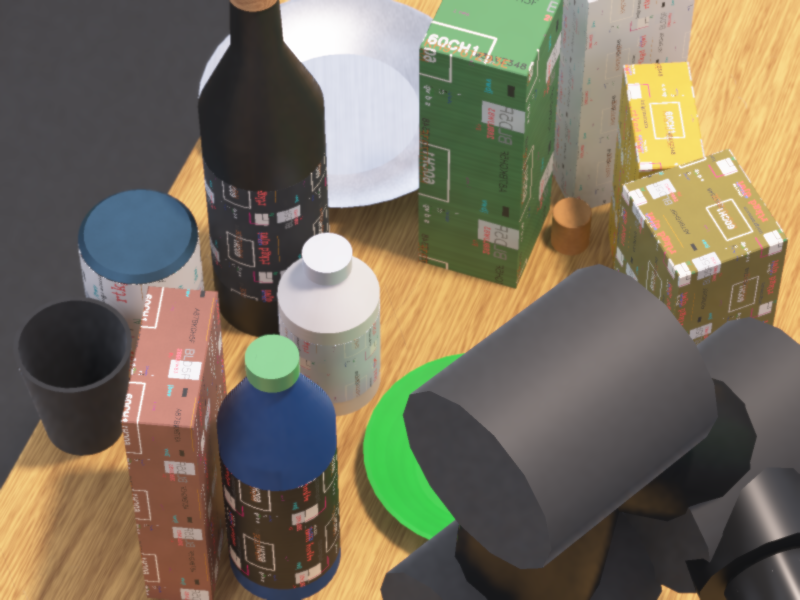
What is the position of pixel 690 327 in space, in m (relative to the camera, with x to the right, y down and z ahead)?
(0.168, 0.016, 1.616)

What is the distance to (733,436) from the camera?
1403 millimetres

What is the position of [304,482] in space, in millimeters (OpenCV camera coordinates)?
(-54, 103, 1581)

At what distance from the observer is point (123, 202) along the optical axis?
1724mm

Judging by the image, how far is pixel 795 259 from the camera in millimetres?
1835

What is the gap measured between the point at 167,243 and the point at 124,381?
3.47 inches

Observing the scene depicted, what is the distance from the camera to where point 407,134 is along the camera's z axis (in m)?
1.89

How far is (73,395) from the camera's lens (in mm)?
1673

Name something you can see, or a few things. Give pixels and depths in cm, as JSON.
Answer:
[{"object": "box", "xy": [487, 134], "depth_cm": 170.7}]

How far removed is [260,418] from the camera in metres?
1.55

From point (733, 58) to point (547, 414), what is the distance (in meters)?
0.72

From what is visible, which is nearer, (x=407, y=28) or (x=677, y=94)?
(x=677, y=94)

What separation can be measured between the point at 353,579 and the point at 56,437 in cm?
20.7

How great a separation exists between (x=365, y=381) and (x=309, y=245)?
11.1 cm

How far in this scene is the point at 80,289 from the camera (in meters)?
2.62

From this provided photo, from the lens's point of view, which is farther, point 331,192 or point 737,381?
point 331,192

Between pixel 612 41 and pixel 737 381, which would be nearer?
pixel 737 381

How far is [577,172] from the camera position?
5.982ft
